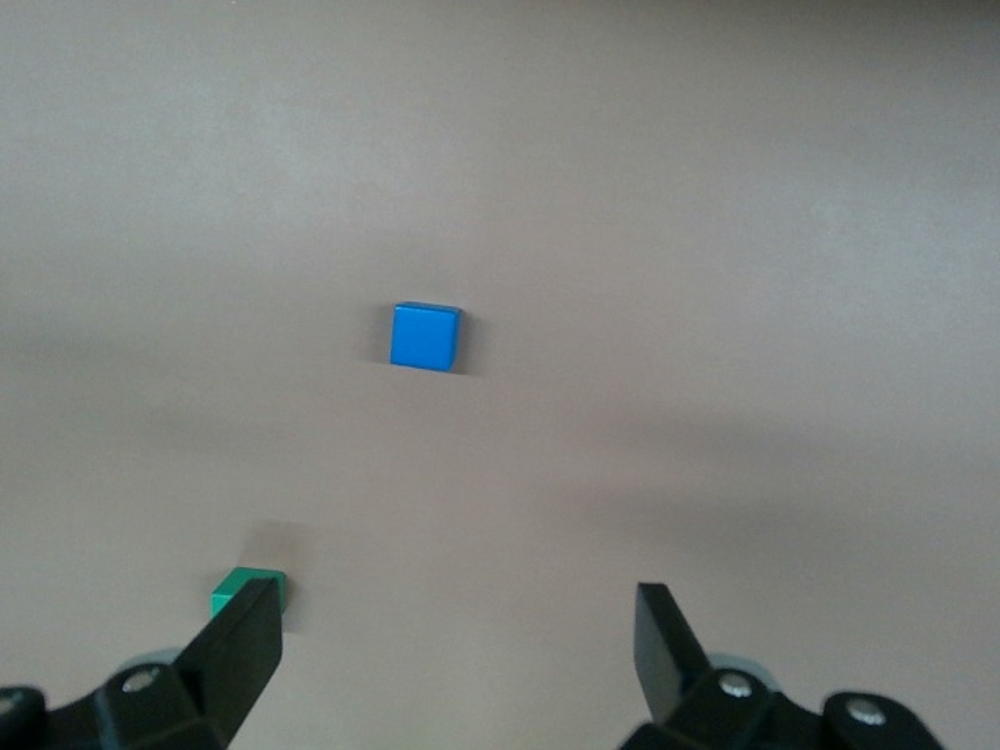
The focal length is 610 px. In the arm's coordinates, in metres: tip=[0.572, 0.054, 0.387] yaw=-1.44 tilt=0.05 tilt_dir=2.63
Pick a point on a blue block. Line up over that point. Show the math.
Blue block: at (425, 328)
Going straight down, the gripper lands at: (501, 374)
Offset right in the picture ≈ -0.062 m
Offset up in the picture ≈ 0.045 m
Picture right, in the arm's axes = (cos(yaw), sin(yaw)) = (cos(-1.44), sin(-1.44)) = (0.130, -0.991)
Picture up, in the arm's axes = (-sin(yaw), cos(yaw)) = (0.991, 0.130)
Move = offset right × picture right + offset up × picture up = -0.062 × (0.130, -0.991) + 0.045 × (0.991, 0.130) = (0.037, 0.067) m
Target = tip + move = (0.572, 0.054) + (0.037, 0.067) = (0.609, 0.121) m
Length of the move = √(0.037² + 0.067²) = 0.077 m
Already lined up (within 0.02 m)? 0.077 ≥ 0.02, so no
